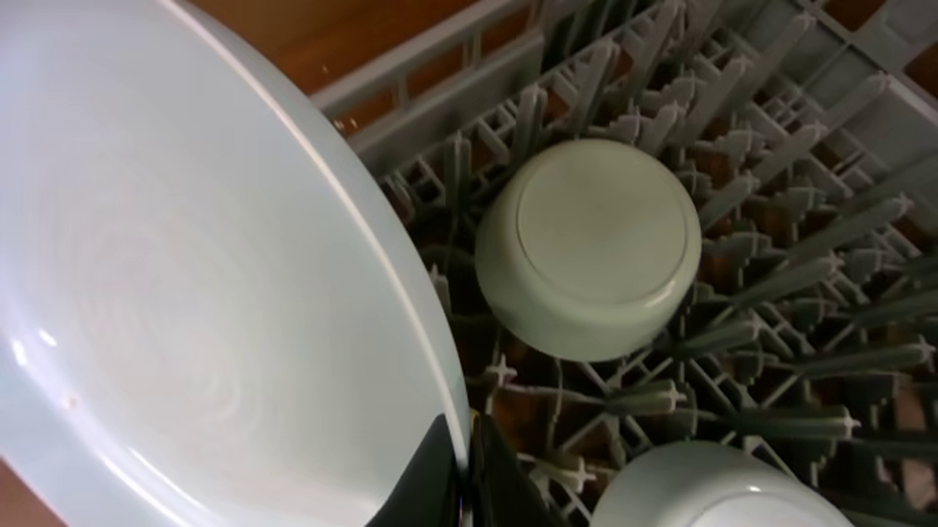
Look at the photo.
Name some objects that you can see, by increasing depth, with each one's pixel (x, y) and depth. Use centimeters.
1. white bowl: [686, 483]; 19.7 cm
2. white bowl: [592, 246]; 22.5 cm
3. gray plastic dish rack: [803, 144]; 31.9 cm

